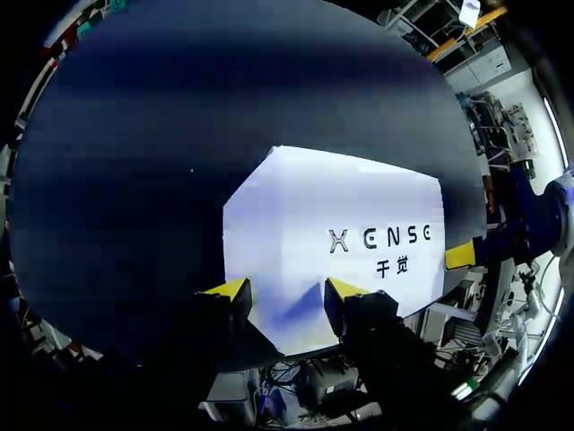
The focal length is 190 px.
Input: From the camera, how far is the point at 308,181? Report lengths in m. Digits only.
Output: 0.120
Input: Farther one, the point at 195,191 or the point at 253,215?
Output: point at 195,191
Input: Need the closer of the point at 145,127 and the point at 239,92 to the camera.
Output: point at 145,127
